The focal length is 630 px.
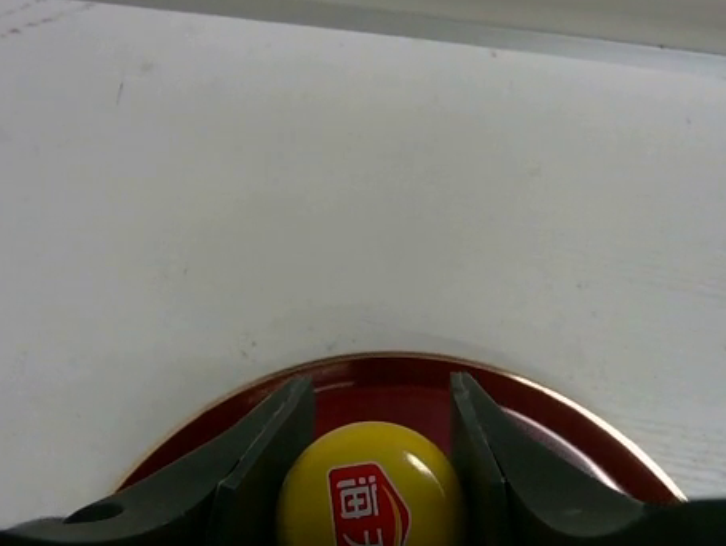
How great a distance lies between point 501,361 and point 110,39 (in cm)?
32.1

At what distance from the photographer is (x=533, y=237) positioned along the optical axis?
32.7 centimetres

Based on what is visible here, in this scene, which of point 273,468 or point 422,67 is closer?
point 273,468

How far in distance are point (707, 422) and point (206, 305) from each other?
0.254 meters

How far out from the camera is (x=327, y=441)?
0.332 ft

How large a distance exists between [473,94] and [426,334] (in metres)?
0.148

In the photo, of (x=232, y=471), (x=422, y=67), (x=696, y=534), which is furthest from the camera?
(x=422, y=67)

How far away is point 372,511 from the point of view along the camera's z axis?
0.093 meters

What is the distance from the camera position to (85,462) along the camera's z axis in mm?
309

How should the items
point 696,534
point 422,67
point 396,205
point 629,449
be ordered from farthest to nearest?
point 422,67 → point 396,205 → point 629,449 → point 696,534

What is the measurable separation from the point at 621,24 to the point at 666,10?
0.084 ft

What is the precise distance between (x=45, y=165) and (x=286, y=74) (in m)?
0.153

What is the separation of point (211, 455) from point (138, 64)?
0.368 meters

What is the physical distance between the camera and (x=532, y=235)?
0.327 m

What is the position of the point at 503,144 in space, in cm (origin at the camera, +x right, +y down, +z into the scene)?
(7.9, -7.2, 35.2)

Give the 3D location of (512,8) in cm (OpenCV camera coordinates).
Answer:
(9.3, -16.3, 39.2)

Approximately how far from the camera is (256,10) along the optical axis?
420 mm

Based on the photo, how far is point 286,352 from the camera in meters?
0.319

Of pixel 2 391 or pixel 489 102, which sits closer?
pixel 2 391

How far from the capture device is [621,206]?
328 mm

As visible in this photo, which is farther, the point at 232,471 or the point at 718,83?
the point at 718,83

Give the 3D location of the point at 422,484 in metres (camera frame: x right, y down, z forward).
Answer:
(0.009, 0.032, 0.094)

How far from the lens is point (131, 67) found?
40.7cm
